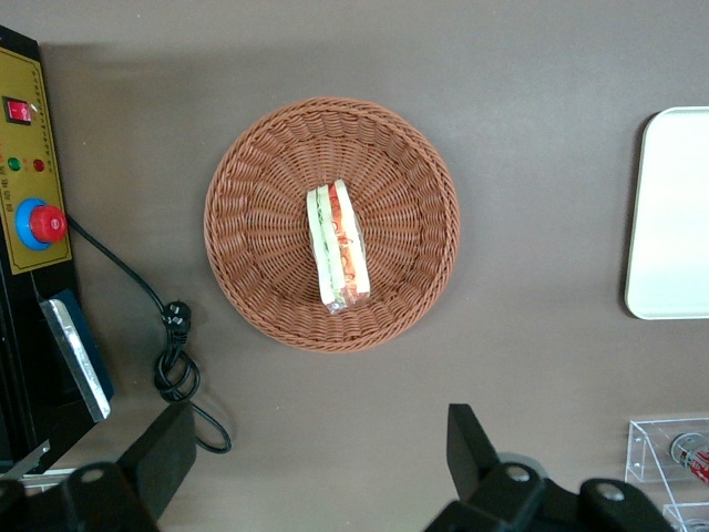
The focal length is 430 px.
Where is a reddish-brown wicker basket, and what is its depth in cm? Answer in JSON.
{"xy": [249, 255], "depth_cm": 53.9}
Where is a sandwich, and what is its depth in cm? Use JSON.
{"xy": [338, 247], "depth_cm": 45.4}
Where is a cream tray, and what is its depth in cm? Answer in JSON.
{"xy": [676, 212], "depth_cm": 54.0}
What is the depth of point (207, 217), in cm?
48.9
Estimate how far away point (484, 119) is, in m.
0.52
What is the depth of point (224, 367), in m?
0.59
